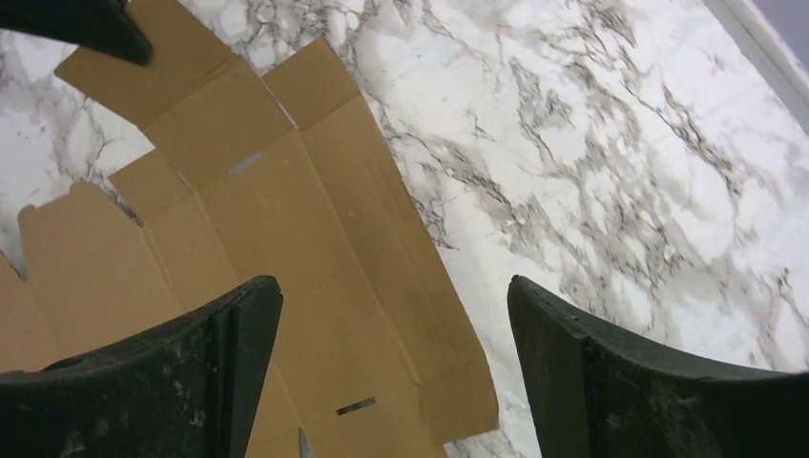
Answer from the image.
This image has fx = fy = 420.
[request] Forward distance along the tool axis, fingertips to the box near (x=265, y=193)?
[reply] 118 mm along the approach axis.
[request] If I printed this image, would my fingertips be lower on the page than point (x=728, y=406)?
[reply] No.
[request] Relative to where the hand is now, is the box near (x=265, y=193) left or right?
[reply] Confirmed: left.
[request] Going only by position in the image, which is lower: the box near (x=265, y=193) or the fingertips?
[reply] The fingertips are lower in the image.
